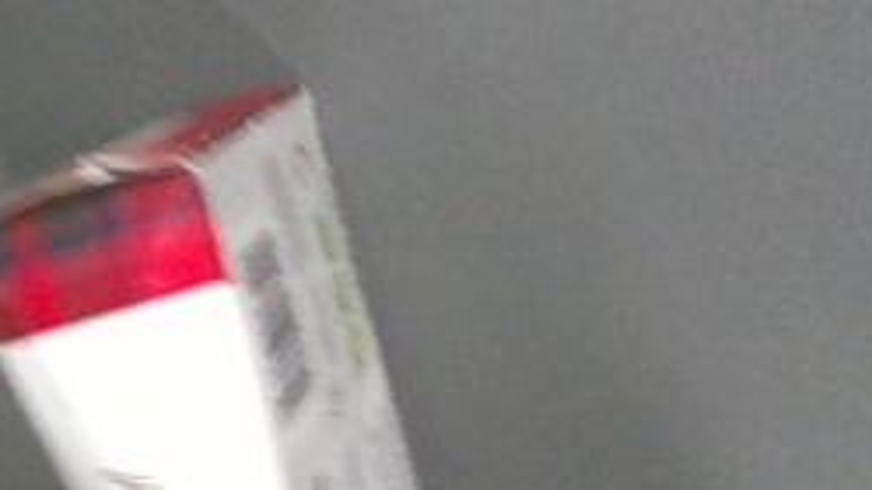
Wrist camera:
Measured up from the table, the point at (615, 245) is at 0.000m.
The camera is 0.285m above the table.
